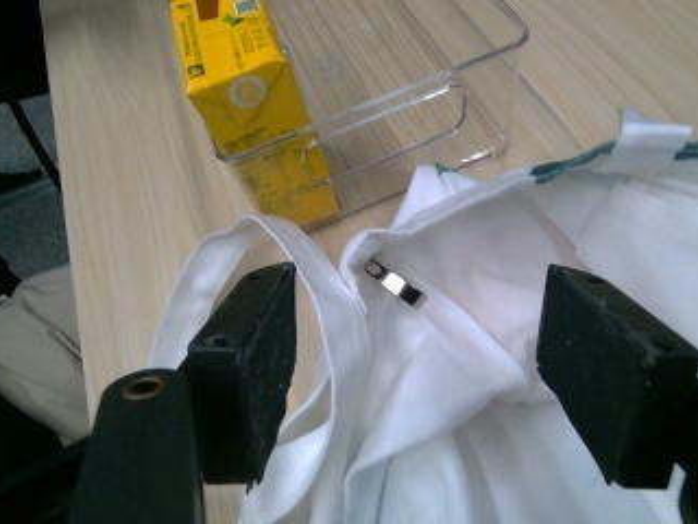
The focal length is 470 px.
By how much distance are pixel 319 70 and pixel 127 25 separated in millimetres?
196

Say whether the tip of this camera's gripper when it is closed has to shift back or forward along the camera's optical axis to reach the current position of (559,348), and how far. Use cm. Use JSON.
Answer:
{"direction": "back", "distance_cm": 2.2}

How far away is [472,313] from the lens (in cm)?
21.1

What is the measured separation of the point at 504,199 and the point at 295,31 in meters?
0.23

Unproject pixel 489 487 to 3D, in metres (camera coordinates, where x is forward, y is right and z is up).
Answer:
(0.198, 0.060, -0.097)

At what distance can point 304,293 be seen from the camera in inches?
10.12

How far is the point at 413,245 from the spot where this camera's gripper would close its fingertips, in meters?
0.12

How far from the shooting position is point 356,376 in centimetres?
17.8

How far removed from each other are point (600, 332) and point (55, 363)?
1.350ft

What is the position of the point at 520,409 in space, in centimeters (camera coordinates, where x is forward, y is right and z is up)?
(20.9, 7.7, -6.6)

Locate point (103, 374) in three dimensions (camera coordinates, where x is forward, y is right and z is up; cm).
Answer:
(26.0, -13.2, -6.1)

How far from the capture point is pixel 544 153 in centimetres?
27.0

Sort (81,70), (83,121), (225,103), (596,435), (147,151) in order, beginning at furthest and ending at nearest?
(81,70)
(83,121)
(147,151)
(225,103)
(596,435)

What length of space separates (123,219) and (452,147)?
213 mm

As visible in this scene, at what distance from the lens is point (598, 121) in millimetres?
273

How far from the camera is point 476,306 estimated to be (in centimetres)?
21.4

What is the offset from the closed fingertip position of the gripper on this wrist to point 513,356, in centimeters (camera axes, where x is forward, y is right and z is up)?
(7.3, 5.1, -2.9)

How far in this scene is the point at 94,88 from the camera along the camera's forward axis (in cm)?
37.9

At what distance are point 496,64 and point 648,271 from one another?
0.385 ft

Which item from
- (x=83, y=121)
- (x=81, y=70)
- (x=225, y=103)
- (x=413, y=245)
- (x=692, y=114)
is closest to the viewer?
(x=225, y=103)

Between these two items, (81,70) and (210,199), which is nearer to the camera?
(210,199)

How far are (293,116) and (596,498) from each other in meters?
0.20

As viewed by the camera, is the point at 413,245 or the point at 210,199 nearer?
the point at 413,245

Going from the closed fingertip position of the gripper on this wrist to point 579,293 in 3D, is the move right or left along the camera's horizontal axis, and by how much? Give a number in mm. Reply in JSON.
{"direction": "right", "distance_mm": 27}

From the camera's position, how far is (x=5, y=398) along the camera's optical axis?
1.232ft

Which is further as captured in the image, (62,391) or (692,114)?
(62,391)

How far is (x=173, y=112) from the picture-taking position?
1.146 ft
